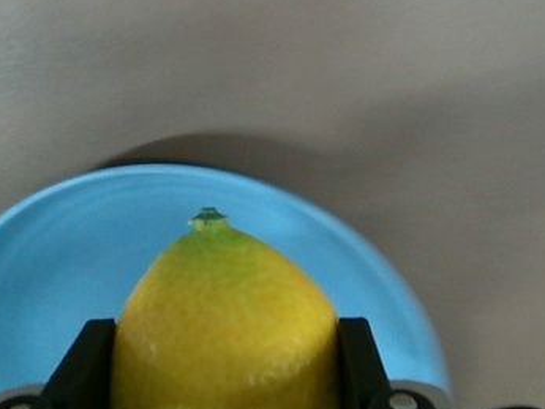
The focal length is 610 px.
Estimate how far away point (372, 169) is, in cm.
23.7
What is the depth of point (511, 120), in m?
0.226
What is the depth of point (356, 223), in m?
0.244
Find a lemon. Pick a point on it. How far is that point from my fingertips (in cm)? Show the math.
Where the fingertips would meet: pixel (227, 341), depth ≈ 16.4 cm
Lemon: pixel (223, 392), depth ≈ 12.5 cm
Ahead = object depth - fingertip depth = 12.5 - 16.4 = -3.9 cm
Right of the fingertips ≈ 0.2 cm
Down from the fingertips ≈ -0.4 cm
Straight-line distance = √(ahead² + right² + down²) = √((-3.9)² + 0.2² + (-0.4)²) = 3.9 cm
